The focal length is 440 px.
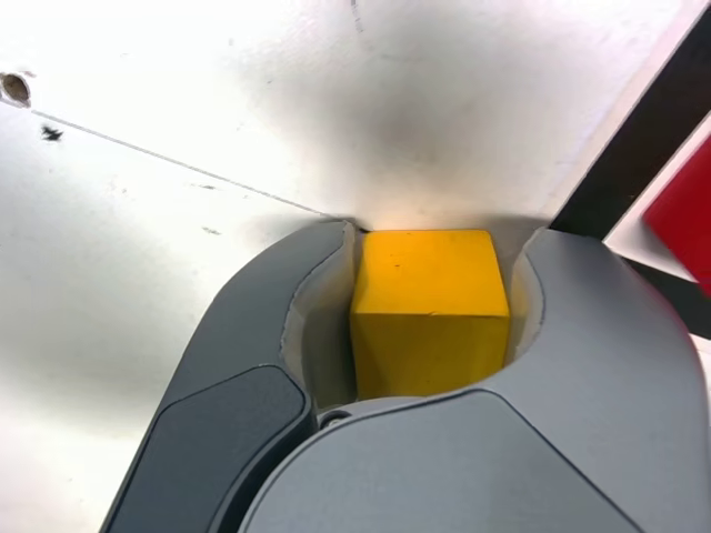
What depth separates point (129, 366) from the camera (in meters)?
0.195

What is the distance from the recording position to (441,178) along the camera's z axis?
0.128 metres

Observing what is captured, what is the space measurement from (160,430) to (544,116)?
115mm

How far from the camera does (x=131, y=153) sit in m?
0.134

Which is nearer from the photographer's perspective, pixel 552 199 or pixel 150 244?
pixel 552 199

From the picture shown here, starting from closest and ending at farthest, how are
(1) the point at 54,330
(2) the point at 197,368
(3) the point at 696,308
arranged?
1. (2) the point at 197,368
2. (3) the point at 696,308
3. (1) the point at 54,330

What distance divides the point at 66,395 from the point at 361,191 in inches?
7.41

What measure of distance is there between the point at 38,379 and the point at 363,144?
0.199m

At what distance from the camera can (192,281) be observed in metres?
0.161

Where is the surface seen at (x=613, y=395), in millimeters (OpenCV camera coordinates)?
(37, 18, 61)

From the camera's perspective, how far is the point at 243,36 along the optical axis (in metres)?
0.111

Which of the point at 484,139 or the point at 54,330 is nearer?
the point at 484,139

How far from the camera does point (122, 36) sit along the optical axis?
0.114m

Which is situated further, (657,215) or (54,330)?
(54,330)

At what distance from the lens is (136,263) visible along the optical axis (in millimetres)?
159

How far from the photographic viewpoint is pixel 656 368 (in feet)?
0.211

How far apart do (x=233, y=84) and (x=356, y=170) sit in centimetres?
4.1

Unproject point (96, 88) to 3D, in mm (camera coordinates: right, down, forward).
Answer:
(-73, -51, 123)

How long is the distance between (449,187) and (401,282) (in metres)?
0.034

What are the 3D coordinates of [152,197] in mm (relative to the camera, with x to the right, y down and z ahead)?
(-66, -23, 142)

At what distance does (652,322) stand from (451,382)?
58 mm

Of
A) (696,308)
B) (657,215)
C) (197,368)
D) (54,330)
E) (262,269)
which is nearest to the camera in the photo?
(197,368)

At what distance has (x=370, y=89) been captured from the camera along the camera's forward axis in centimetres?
11.5
